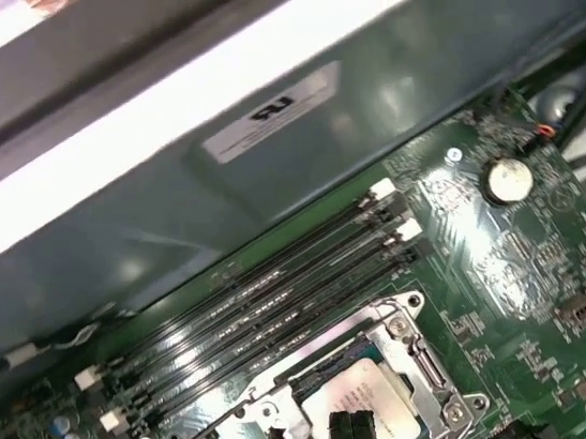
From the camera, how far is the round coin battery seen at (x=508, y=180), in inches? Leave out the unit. 7.6
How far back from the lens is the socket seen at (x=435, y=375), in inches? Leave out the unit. 7.5
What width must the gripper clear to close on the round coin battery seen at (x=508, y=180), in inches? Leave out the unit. 0.9
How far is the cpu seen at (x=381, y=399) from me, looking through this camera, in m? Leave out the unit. 0.187
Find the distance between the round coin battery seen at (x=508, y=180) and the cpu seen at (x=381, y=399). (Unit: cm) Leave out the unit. 11.4
